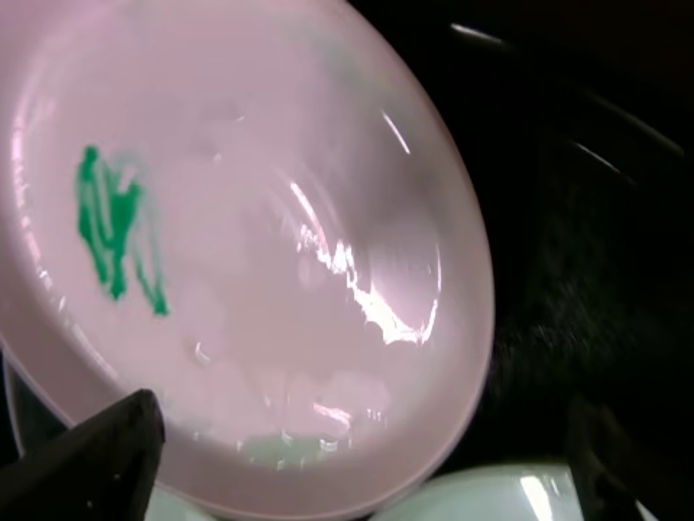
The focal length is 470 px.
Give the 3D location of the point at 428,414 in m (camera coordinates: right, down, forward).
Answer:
(0.023, 0.044, 0.132)

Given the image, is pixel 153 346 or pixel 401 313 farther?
pixel 153 346

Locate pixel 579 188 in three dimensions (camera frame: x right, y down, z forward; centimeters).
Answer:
(6.1, -1.9, 12.1)

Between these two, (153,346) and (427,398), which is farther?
(153,346)

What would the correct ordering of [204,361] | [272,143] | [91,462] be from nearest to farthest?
[91,462] < [272,143] < [204,361]

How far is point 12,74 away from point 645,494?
17.7 cm

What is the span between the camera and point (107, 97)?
137 millimetres

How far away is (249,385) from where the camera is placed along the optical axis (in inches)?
6.46

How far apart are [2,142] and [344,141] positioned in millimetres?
112

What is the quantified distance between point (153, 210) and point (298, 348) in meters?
0.064

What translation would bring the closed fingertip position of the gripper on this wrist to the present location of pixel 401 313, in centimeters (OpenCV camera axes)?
(1.4, -2.0, 3.8)

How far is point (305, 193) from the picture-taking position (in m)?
0.133

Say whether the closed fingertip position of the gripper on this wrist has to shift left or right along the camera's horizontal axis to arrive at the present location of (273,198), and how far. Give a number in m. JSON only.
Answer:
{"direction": "left", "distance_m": 0.023}

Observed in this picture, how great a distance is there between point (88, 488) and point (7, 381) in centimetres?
20.4

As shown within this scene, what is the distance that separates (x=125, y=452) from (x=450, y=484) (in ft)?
0.305

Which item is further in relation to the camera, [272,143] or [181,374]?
[181,374]

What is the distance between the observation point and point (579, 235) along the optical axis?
123 millimetres

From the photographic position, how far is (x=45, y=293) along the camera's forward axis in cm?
17.9

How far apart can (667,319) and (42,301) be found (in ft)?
0.684

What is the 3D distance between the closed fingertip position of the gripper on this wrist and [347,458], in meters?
0.067

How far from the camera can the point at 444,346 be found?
12.6 centimetres

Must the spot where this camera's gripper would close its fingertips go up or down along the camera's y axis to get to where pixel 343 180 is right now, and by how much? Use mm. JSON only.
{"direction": "up", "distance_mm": 57}

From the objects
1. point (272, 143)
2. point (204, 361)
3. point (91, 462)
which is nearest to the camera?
point (91, 462)

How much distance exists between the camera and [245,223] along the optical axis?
0.143m

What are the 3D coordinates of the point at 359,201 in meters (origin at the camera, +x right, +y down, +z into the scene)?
(0.003, -0.016, 0.129)

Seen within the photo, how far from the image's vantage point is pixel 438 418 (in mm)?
129

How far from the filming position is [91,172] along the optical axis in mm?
153
